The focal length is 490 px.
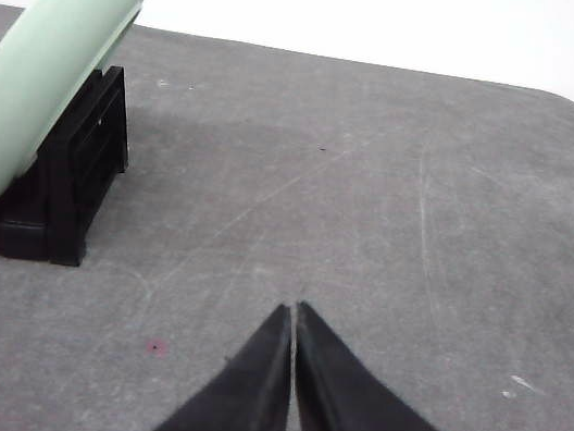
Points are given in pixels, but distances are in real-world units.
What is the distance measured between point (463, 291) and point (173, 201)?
20.5 cm

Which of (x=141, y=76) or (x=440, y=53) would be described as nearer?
(x=141, y=76)

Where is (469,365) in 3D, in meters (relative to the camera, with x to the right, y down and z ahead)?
(0.098, 0.081, 0.268)

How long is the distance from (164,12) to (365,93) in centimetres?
29.4

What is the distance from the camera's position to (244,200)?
36.5 cm

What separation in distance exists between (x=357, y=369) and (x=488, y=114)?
0.57 metres

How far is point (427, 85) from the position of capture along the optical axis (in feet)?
2.13

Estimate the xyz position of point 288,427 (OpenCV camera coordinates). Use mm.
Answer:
(1, 95, 224)

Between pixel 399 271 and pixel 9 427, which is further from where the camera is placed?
pixel 399 271

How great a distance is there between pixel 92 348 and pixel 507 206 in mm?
336

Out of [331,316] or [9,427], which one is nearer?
[9,427]

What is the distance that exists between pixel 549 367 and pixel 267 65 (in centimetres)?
47.0

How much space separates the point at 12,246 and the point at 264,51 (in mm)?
469

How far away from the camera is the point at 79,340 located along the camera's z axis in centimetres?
24.5

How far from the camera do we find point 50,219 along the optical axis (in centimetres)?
26.9

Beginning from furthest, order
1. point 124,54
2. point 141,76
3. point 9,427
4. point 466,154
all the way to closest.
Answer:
point 124,54 > point 141,76 > point 466,154 > point 9,427

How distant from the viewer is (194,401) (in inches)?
3.14

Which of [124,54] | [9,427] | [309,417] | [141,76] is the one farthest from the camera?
[124,54]

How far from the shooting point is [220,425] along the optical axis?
7.3 centimetres

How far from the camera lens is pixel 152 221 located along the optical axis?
0.33m

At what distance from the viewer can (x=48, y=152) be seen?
245 millimetres

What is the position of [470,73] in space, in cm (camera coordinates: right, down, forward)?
(25.6, -19.9, 68.3)

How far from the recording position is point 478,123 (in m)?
0.56
